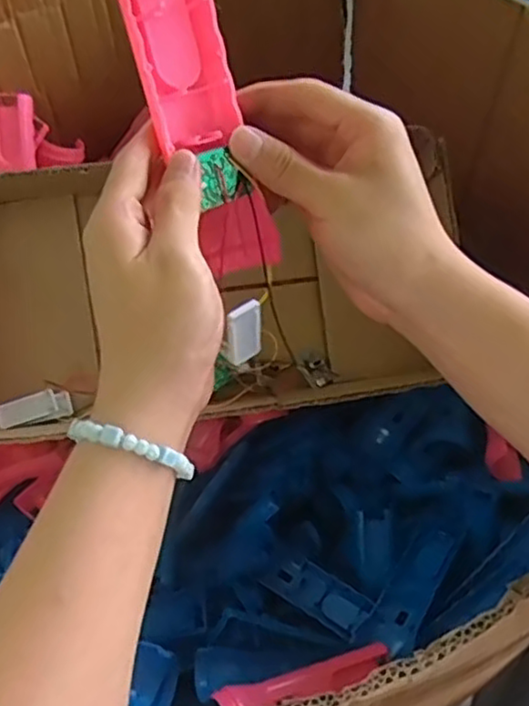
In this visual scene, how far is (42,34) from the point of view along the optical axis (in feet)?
2.226

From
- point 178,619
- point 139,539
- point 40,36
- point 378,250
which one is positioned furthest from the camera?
point 40,36

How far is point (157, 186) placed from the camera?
31.7 cm

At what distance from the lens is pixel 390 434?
2.432 ft

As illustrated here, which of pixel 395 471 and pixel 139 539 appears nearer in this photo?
pixel 139 539

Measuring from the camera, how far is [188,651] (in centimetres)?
56.6

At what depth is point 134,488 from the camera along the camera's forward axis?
281mm

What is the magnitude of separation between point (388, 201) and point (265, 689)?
369 millimetres

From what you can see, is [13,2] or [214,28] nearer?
[214,28]

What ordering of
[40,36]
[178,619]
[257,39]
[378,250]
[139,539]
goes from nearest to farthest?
[139,539] < [378,250] < [178,619] < [40,36] < [257,39]

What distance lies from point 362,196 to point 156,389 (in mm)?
126

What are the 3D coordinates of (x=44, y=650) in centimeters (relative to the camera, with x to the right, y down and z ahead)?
(-8.1, 11.0, 24.9)

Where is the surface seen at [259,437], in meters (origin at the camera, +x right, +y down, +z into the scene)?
(-0.005, 0.090, 0.728)

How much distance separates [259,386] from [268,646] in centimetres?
21.9

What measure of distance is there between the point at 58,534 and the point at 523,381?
0.212m

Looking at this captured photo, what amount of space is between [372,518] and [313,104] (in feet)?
1.504

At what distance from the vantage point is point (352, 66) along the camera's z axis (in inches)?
31.45

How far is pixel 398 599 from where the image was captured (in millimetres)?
616

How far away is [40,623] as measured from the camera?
251 millimetres

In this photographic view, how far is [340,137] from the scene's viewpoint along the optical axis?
334 mm

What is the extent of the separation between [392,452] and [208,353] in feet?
1.561

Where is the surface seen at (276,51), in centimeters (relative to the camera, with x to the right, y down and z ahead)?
(1.3, -34.3, 79.2)

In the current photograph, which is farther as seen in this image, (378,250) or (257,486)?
(257,486)
